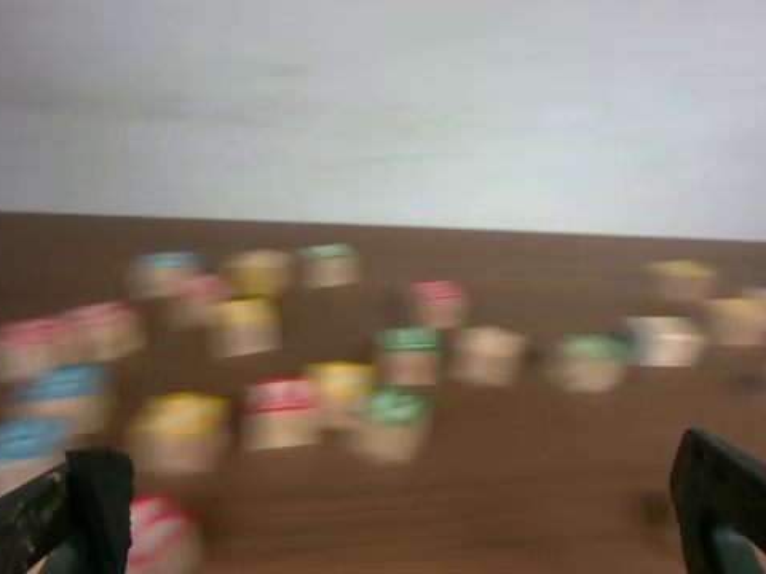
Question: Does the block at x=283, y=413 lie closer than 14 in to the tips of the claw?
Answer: Yes

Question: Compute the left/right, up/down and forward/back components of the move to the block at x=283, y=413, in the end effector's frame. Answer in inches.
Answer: 2.3 in to the left, 5.0 in down and 6.7 in forward

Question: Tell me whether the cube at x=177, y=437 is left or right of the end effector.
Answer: Left

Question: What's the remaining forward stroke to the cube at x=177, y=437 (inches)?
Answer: Approximately 5.7 in

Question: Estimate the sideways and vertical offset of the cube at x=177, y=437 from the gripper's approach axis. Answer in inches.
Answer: 4.4 in to the left and 4.9 in down

